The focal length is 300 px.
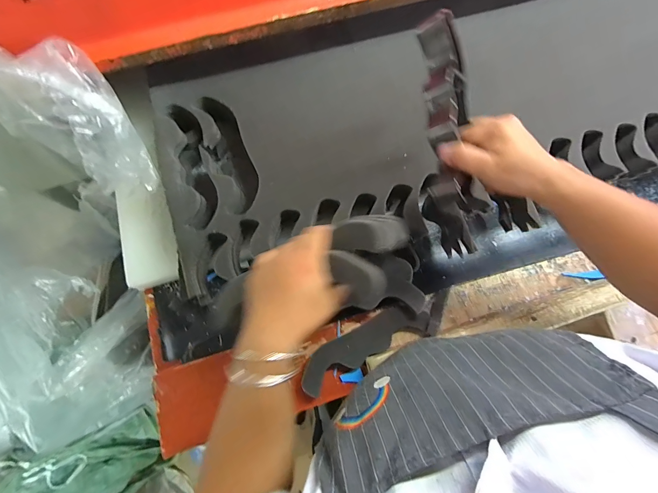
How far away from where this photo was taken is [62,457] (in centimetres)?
79.5

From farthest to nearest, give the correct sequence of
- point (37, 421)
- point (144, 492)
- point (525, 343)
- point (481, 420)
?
point (144, 492) → point (37, 421) → point (525, 343) → point (481, 420)

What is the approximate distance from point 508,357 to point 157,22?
56.2 cm

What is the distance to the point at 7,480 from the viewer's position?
2.388 feet

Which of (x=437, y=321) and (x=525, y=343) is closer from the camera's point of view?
(x=525, y=343)

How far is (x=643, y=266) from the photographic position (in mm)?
322

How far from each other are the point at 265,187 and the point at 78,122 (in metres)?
0.225

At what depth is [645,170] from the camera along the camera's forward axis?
47.8cm

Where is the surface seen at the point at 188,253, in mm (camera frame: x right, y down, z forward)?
(-190, 9, 408)

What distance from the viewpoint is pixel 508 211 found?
489 mm

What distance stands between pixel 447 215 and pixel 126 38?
506 mm

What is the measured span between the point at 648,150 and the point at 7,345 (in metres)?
1.002

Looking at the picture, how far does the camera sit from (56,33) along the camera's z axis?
0.381m

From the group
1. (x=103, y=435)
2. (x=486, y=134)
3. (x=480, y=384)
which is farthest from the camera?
(x=103, y=435)

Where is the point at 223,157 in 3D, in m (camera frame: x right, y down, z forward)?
(-0.179, -0.150, 0.512)

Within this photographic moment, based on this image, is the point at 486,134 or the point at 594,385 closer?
the point at 594,385

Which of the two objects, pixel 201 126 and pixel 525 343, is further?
pixel 201 126

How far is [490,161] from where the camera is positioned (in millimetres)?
313

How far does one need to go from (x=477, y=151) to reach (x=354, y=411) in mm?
285

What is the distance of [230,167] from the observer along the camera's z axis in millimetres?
520

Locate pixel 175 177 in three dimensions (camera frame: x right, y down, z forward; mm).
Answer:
(-221, -99, 434)

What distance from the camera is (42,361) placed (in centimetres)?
49.6

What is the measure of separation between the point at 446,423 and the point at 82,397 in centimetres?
59.7
